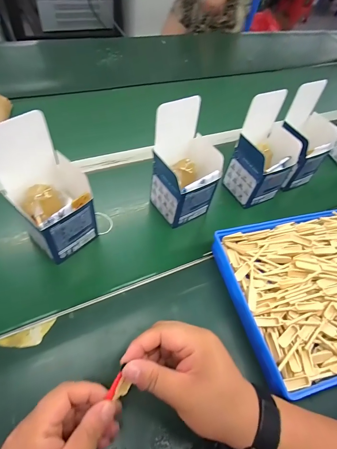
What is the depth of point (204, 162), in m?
0.386
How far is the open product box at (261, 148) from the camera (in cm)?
48.6
